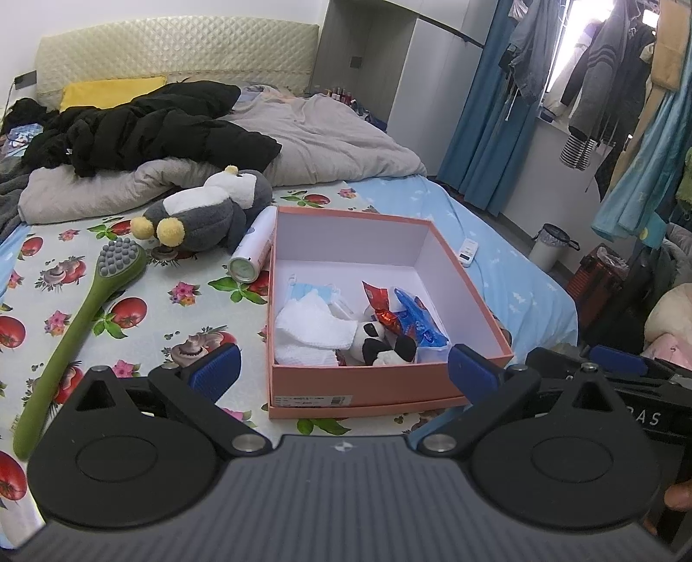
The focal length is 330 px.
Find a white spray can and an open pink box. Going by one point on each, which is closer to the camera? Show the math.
White spray can: pixel (255, 246), depth ≈ 56.6 cm
Open pink box: pixel (367, 382), depth ≈ 34.7 cm
Compare the depths: 34.7 < 56.6
Answer: open pink box
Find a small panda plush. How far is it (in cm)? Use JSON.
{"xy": [380, 343], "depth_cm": 44.4}
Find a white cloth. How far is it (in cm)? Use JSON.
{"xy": [311, 330], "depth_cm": 44.4}
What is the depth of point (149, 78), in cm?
135.7
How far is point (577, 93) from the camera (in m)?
1.121
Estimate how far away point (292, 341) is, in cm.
42.7
